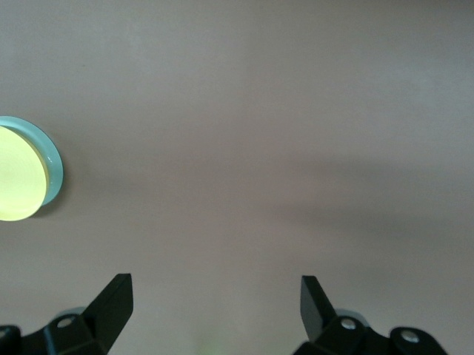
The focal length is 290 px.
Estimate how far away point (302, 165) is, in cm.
51.9
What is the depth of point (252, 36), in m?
0.466
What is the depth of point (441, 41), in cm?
45.2
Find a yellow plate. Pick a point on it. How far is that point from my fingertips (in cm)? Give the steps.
Where the fingertips would meet: pixel (220, 282), depth ≈ 16.4 cm
Yellow plate: pixel (16, 174), depth ≈ 52.4 cm
Ahead = object depth - fingertip depth = 52.4 - 16.4 = 36.0 cm
Right of the fingertips ≈ -40.0 cm
Down from the fingertips ≈ -6.7 cm
Total distance = sqrt(ahead^2 + right^2 + down^2) = sqrt(36.0^2 + (-40.0)^2 + (-6.7)^2) = 54.2 cm
